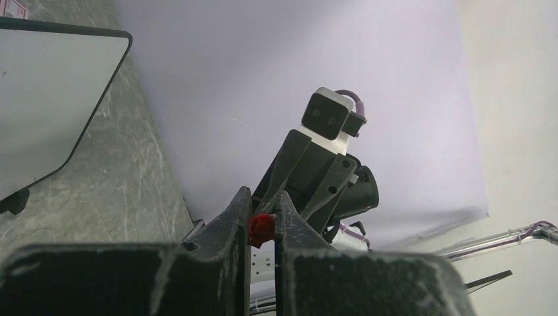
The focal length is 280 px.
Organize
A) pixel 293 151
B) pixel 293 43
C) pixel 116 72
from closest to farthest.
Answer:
pixel 293 151
pixel 116 72
pixel 293 43

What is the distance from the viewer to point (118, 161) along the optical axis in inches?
21.56

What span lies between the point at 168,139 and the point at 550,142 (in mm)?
1087

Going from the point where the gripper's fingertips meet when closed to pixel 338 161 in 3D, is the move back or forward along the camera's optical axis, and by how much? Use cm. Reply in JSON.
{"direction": "forward", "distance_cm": 11.5}

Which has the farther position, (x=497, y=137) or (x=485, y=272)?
(x=485, y=272)

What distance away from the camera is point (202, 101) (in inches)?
31.30

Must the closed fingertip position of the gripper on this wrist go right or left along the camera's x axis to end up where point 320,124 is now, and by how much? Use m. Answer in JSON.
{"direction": "right", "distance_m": 0.050}

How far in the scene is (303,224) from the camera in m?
0.093

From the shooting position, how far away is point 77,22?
1.838 feet

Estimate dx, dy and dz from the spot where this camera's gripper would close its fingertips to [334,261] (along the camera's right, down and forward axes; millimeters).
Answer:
(13, -6, -116)

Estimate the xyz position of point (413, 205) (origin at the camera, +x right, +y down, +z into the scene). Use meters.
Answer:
(0.399, 0.133, 0.832)

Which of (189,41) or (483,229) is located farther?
(483,229)

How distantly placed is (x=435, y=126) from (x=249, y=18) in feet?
1.963

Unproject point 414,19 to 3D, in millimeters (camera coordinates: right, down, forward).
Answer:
(364, -376, 754)

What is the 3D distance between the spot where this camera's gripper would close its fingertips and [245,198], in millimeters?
27

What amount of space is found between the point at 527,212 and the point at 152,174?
104.7 centimetres

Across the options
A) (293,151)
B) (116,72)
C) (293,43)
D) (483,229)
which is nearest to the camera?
(293,151)

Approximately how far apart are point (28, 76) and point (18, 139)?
74mm

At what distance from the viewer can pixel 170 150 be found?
816mm

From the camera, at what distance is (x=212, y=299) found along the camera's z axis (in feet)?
0.151

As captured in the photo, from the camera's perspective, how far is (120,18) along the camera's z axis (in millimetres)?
768

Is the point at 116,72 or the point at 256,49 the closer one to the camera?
the point at 116,72

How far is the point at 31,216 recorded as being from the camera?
0.348 metres

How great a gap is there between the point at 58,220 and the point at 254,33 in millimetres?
620

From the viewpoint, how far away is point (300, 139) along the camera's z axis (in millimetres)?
269

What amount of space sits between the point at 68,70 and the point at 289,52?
603mm

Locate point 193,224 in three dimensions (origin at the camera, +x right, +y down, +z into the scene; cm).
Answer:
(-23.9, 18.4, 80.4)
